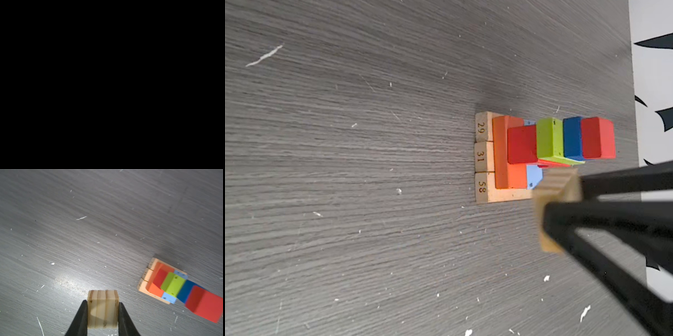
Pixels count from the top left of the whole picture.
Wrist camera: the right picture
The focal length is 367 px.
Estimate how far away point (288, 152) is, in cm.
20.3
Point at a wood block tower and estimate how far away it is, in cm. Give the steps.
Position in the image: (546, 144)
Endpoints: (474, 157), (615, 154)
Apparent span = sqrt((615 - 474)^2 + (157 - 154)^2) = 141 px
Actual span: about 11.3 cm
Distance from the camera = focal length * actual span / apparent span = 367 * 11.3 / 141 = 29.4 cm
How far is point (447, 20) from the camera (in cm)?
31.2
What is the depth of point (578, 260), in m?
0.16
